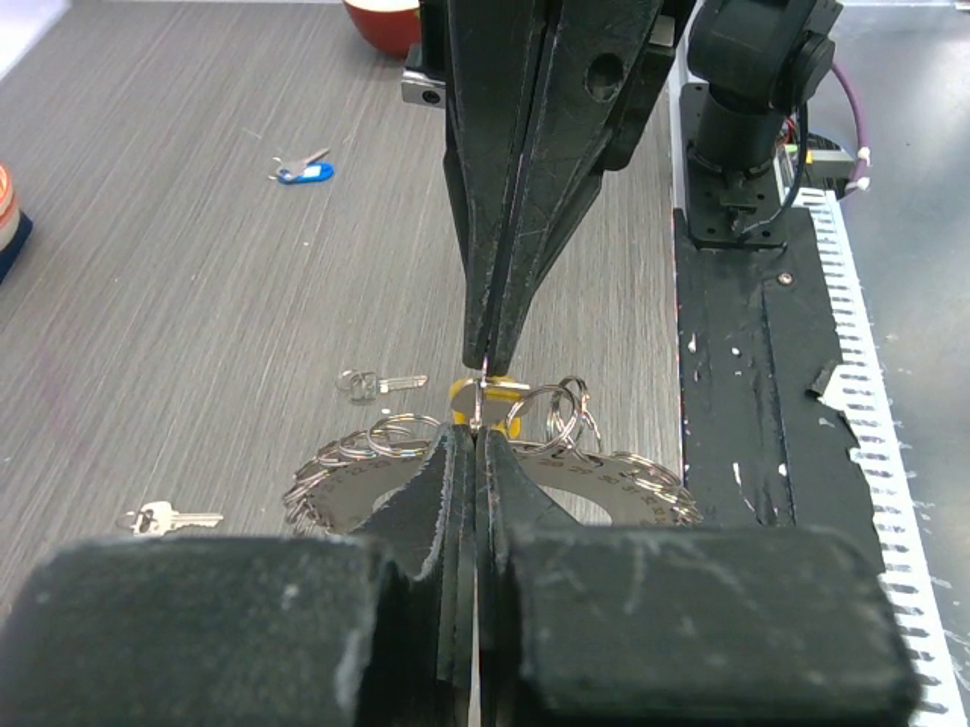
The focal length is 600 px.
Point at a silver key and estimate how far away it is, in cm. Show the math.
Position in the image: (156, 518)
Endpoints: (135, 518), (223, 518)
Apparent size = 223 − 135 = 88 px
Real size ≈ 5.6 cm
Distance from the camera = focal length × real size / apparent size = 600 × 5.6 / 88 = 38.2 cm
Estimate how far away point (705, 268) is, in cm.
43.9
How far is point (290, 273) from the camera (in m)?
0.460
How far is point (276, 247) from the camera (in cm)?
47.6
